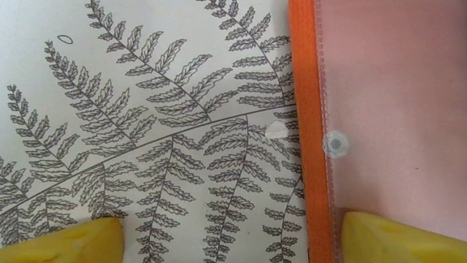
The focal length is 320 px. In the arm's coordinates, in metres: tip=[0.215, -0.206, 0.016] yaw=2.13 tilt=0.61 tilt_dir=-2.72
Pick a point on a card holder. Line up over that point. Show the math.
Card holder: pixel (388, 65)
Going straight down, the gripper lands at: (231, 227)
Offset right in the image ≈ 0.051 m
Offset up in the image ≈ 0.049 m
Image right, in the arm's axes = (cos(yaw), sin(yaw)) = (cos(2.13), sin(2.13)) = (-0.531, 0.848)
Image up, in the arm's axes = (-sin(yaw), cos(yaw)) = (-0.848, -0.531)
Move = offset right · image right + offset up · image up = 0.051 · (-0.531, 0.848) + 0.049 · (-0.848, -0.531) = (-0.069, 0.017) m
Target = tip + move = (0.215, -0.206) + (-0.069, 0.017) = (0.146, -0.189) m
Length of the move = √((-0.069)² + 0.017²) = 0.071 m
Lined up before the move (within 0.02 m)? 0.071 ≥ 0.02, so no
